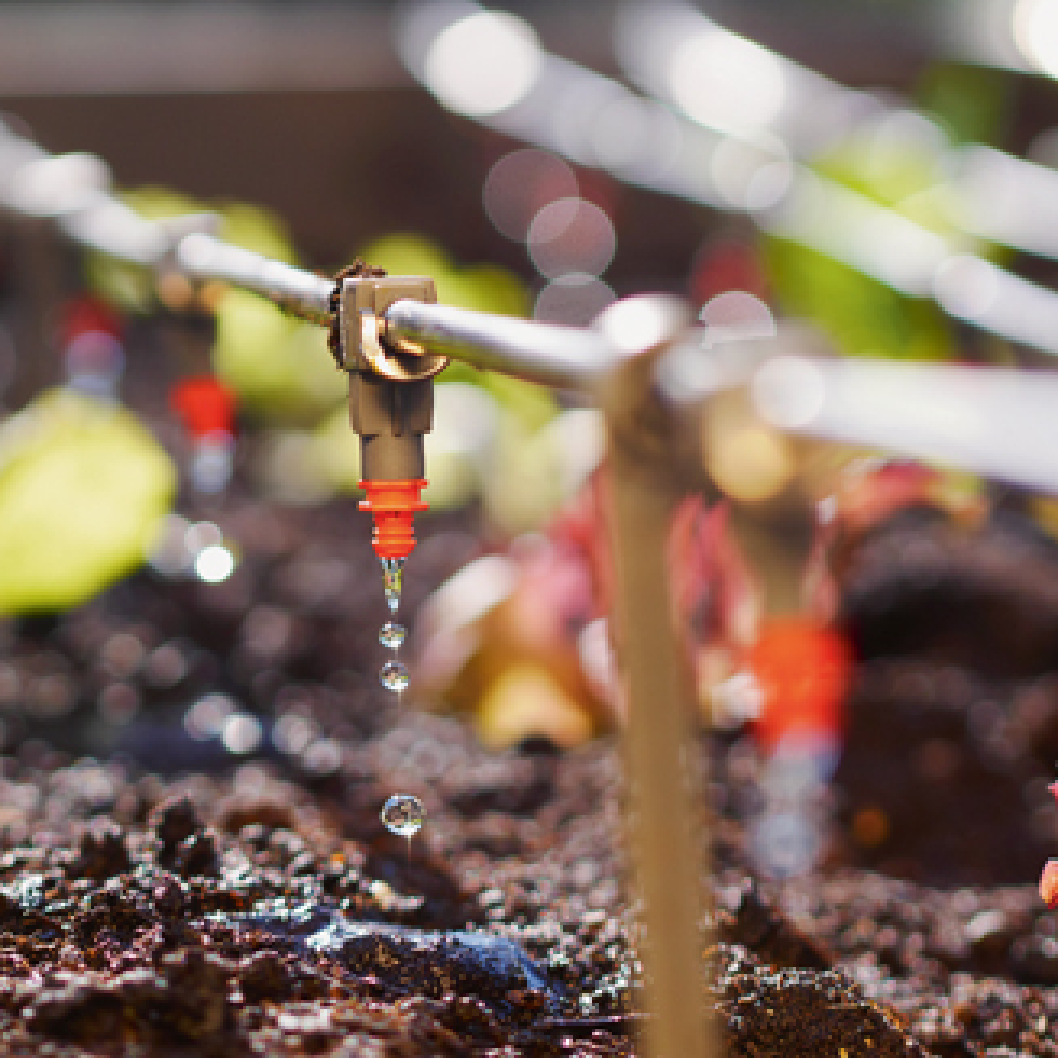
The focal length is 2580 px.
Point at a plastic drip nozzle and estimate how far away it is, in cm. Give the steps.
Position in the image: (386, 402)
Edge pixels: (373, 270), (399, 561)
Size in the image = √((399 - 373)² + (561 - 270)²) = 292 px
Physical size ≈ 3.7 cm
Distance = focal length × physical size / size in the image = 2580 × 3.7 / 292 = 32.7 cm
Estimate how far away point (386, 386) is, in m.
0.32
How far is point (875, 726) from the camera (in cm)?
53.5
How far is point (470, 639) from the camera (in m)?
0.53
